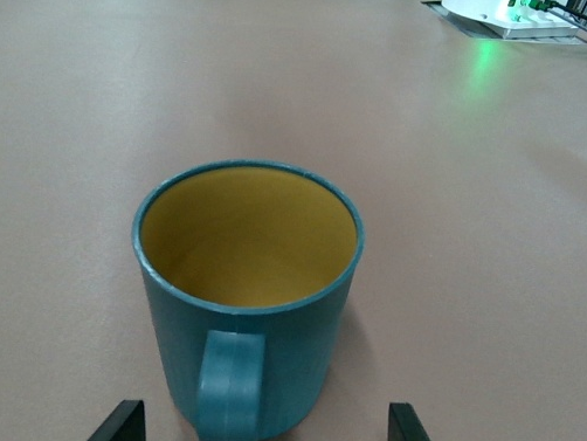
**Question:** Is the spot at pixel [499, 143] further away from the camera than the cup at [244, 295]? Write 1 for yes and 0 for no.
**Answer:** 1

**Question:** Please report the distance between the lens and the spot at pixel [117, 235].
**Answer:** 11.3 in.

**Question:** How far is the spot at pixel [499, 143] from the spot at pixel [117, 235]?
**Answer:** 14.0 in.

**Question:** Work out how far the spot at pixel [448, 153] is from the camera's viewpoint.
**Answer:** 16.2 in.

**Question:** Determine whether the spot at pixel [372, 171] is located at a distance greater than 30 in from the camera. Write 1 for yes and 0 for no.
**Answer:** 0

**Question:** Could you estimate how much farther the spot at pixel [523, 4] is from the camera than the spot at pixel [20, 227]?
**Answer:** 18.7 in.

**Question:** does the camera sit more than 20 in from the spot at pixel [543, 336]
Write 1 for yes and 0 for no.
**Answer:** 0

